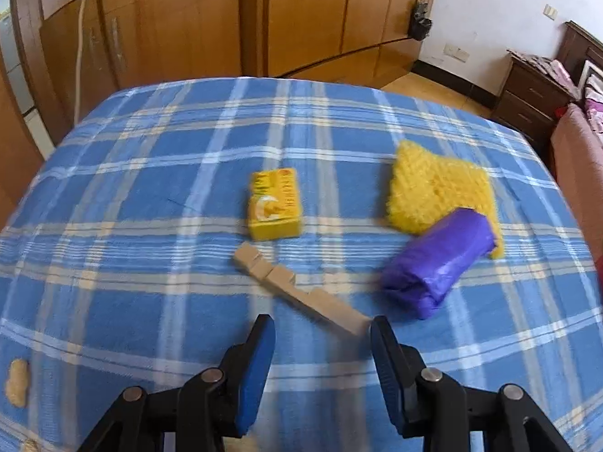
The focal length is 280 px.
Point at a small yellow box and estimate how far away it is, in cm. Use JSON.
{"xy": [275, 203], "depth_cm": 14.6}
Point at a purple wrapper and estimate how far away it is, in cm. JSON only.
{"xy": [421, 275], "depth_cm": 11.9}
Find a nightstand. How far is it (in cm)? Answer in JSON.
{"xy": [528, 102], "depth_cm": 115.7}
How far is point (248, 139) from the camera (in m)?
0.202
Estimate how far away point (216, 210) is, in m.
0.161
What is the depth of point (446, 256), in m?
0.126
